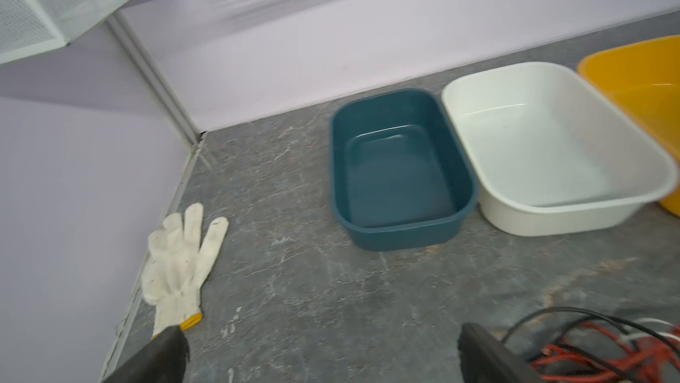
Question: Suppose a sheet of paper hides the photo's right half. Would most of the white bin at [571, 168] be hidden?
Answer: yes

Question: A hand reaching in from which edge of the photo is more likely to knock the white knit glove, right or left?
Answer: left

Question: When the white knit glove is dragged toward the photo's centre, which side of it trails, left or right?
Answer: left

